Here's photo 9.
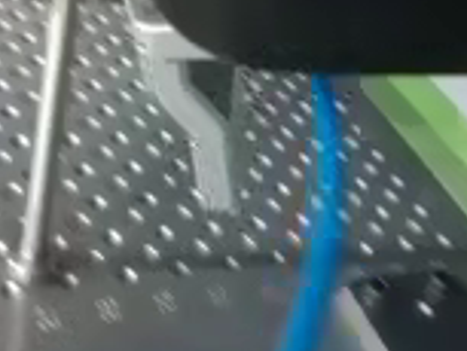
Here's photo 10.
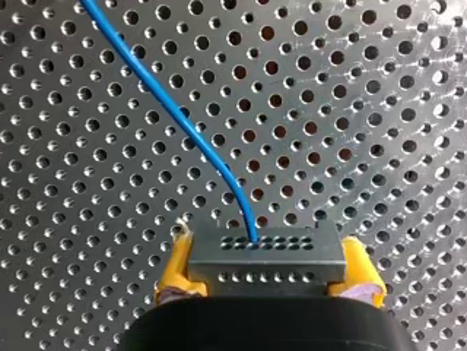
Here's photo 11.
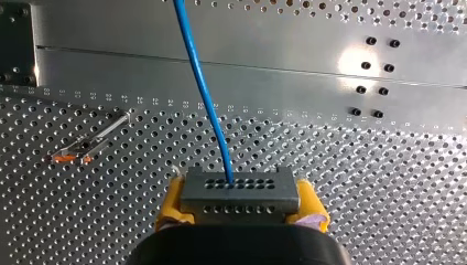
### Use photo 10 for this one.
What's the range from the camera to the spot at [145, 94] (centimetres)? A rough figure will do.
29cm

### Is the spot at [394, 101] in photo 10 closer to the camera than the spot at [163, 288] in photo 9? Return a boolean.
true

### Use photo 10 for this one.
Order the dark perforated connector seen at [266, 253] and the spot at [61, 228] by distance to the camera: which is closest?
the dark perforated connector seen at [266, 253]

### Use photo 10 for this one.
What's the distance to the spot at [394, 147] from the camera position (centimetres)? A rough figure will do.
28cm

